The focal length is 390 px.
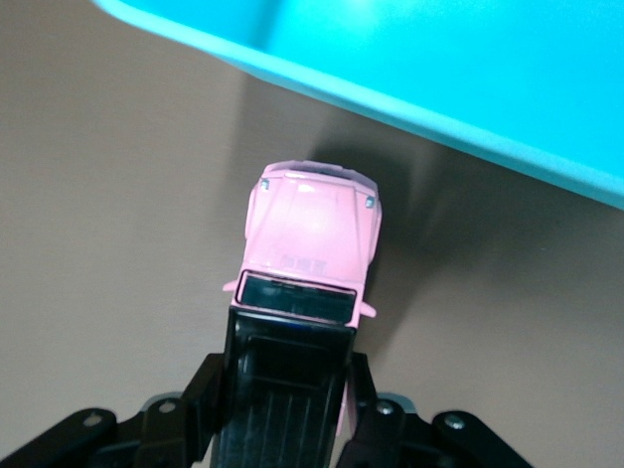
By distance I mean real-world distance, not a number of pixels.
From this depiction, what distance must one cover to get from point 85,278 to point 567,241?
0.869 ft

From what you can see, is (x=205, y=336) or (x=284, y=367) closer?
(x=284, y=367)

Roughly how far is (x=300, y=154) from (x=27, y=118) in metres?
0.16

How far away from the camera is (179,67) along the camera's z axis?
19.9 centimetres

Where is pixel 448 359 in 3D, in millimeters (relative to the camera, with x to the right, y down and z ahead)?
(73, 67, 204)

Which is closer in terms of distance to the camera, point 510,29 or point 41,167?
point 510,29

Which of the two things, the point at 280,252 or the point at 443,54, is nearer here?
the point at 280,252

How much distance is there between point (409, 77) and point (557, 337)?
151mm

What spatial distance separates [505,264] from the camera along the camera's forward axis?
192 mm

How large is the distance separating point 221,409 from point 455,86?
0.17m

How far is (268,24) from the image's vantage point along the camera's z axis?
186 mm

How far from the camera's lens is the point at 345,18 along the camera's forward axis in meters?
0.18

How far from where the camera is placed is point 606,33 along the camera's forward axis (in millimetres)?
168

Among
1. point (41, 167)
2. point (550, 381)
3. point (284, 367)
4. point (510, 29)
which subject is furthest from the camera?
point (41, 167)

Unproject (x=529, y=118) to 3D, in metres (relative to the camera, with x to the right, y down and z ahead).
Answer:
(0.102, -0.054, 0.178)

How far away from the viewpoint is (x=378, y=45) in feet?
0.60

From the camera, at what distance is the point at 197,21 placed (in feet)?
0.45

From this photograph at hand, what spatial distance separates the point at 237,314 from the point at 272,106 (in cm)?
11.4

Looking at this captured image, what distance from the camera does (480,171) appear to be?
0.612 feet

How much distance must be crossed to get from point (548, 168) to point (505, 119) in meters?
0.10

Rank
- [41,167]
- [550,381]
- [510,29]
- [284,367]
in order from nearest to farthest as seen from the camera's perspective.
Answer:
[284,367]
[510,29]
[550,381]
[41,167]

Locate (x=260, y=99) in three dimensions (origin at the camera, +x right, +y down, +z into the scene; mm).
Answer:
(-26, -69, 196)

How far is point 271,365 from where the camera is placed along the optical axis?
13.0 cm
